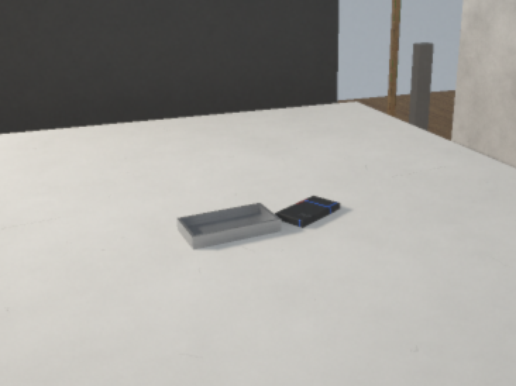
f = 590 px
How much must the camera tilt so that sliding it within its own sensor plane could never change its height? 69 degrees
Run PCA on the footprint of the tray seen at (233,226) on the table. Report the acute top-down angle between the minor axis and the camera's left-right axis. 67 degrees
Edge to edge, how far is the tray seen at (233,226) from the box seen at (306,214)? 0.6 centimetres
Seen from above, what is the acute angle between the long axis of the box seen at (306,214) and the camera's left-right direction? 47 degrees
